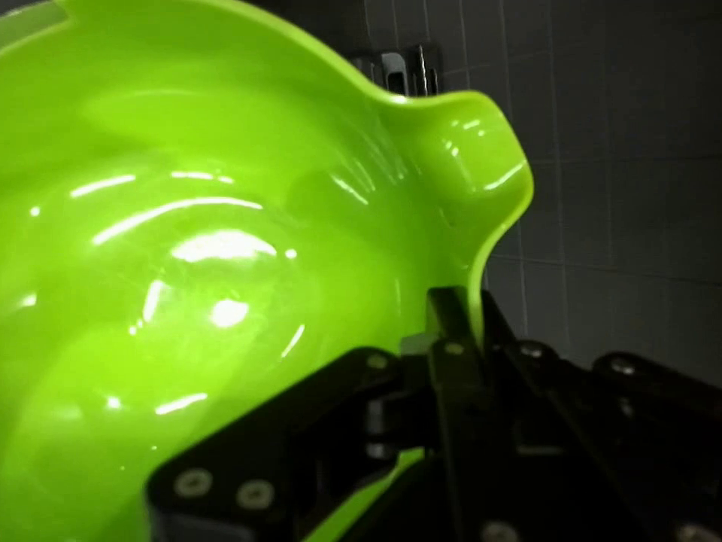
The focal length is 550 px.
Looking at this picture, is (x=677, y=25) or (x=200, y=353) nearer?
(x=200, y=353)

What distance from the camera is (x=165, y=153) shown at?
211 millimetres

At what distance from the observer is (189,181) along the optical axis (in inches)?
8.63

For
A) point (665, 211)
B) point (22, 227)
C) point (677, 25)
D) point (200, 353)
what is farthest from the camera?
point (665, 211)

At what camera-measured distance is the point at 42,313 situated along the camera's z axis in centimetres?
20.9

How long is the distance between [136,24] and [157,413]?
0.144 m

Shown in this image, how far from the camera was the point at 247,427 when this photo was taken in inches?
3.85

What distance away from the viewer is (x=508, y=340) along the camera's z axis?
134mm

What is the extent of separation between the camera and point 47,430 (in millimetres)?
205

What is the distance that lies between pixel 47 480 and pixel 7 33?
0.148 meters

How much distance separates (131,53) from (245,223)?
0.078 m

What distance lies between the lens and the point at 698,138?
0.410 m

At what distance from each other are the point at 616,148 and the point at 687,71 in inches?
3.01

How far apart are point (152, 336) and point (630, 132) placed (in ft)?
1.322

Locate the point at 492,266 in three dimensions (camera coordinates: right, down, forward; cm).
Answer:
(14.3, -0.4, 59.8)

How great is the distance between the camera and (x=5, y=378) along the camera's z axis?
0.200 metres

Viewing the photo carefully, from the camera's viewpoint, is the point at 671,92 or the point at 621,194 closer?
the point at 671,92

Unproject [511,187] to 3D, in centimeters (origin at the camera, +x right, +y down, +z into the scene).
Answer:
(4.7, -2.6, 17.3)

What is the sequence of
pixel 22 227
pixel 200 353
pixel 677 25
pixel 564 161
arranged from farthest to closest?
pixel 564 161
pixel 677 25
pixel 200 353
pixel 22 227

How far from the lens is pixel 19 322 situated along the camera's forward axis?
20.4 centimetres

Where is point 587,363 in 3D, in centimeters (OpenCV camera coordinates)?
(22.0, 9.0, 53.4)

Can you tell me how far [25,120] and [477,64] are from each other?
0.455 metres

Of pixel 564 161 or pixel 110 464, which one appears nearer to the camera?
pixel 110 464
